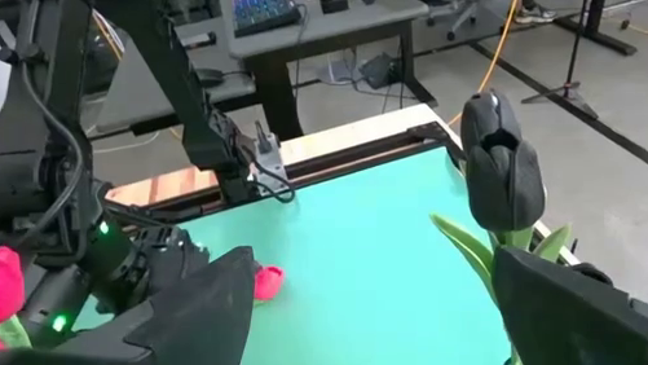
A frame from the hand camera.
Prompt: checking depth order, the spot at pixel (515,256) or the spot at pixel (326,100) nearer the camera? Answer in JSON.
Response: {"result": "spot at pixel (515,256)"}

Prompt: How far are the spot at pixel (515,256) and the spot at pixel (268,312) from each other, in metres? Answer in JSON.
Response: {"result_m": 0.48}

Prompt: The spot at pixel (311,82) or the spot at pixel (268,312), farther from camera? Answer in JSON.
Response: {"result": "spot at pixel (311,82)"}

